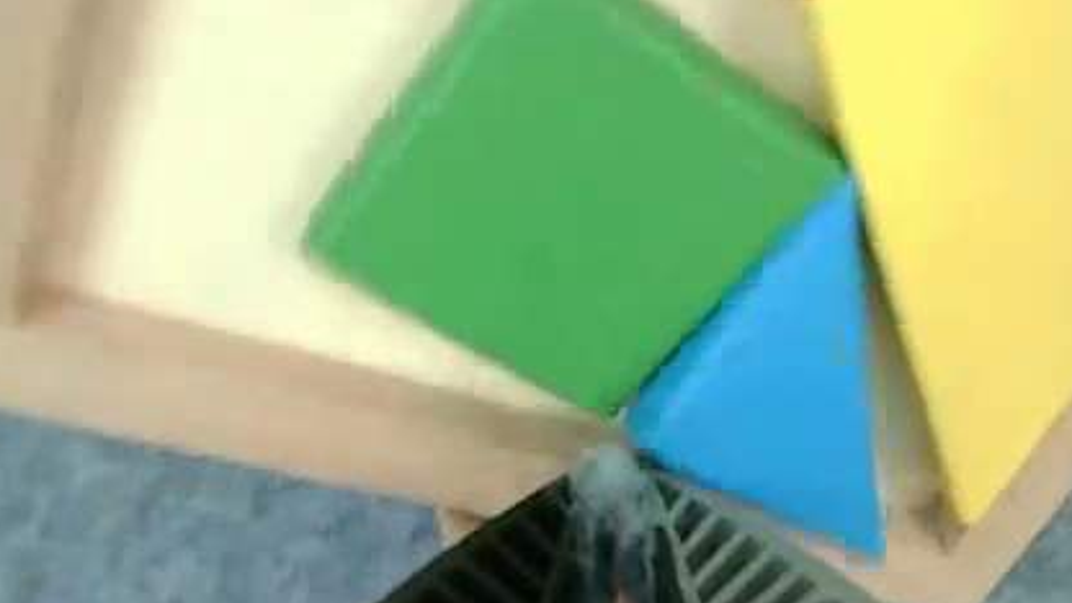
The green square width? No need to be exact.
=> 3 cm
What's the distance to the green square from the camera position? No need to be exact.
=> 10 cm
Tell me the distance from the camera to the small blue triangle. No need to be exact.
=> 12 cm
